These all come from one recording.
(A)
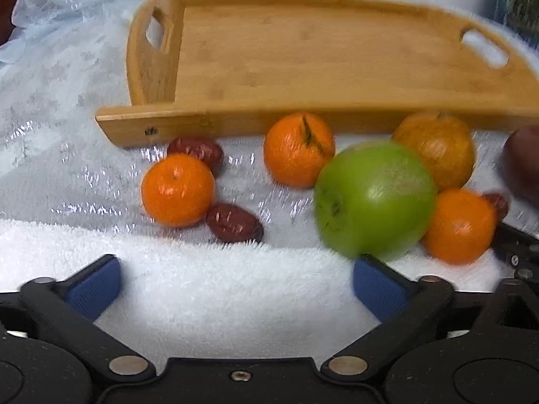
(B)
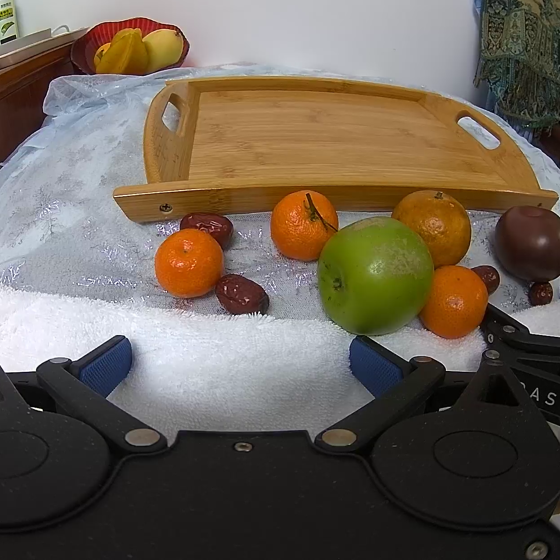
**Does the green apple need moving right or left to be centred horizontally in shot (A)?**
left

